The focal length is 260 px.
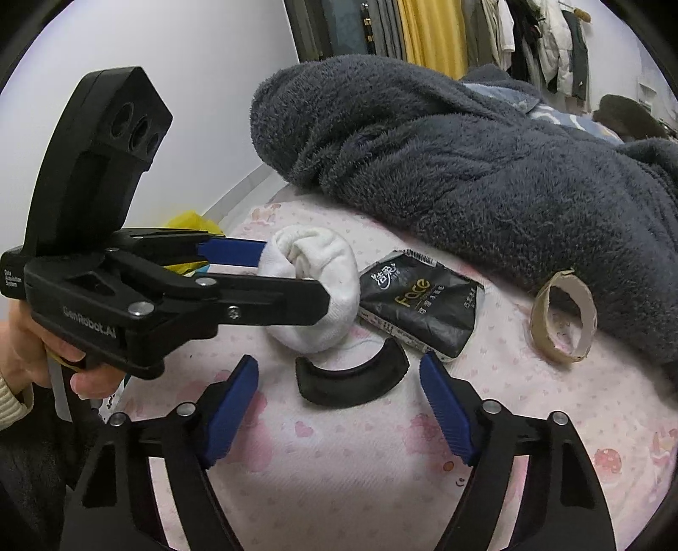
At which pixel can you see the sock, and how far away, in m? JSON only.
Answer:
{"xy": [342, 282], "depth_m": 0.122}

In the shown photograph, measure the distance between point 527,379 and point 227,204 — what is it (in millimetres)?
1498

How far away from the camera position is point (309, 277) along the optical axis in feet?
0.43

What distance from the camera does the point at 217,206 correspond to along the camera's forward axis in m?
1.25

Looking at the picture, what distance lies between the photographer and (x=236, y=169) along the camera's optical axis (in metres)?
1.34

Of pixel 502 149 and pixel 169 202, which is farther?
pixel 169 202

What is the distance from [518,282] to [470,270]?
1.45 inches

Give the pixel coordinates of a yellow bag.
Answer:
[186,224]

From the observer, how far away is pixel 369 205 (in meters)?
0.21

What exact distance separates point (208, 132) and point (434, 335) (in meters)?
1.46

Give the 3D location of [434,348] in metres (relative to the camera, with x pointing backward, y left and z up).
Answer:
(-0.124, -0.049, -0.032)

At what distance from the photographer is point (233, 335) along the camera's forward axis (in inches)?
6.14

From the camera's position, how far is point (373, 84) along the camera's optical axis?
169 millimetres

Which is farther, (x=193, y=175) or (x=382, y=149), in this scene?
(x=193, y=175)

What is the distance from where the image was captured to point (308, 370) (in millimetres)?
118

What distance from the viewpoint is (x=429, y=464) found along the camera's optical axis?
0.09 m

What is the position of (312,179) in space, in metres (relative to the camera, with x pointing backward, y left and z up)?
(-0.237, 0.025, 0.103)

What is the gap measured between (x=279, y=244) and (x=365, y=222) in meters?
0.10

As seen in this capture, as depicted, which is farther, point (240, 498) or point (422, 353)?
point (422, 353)
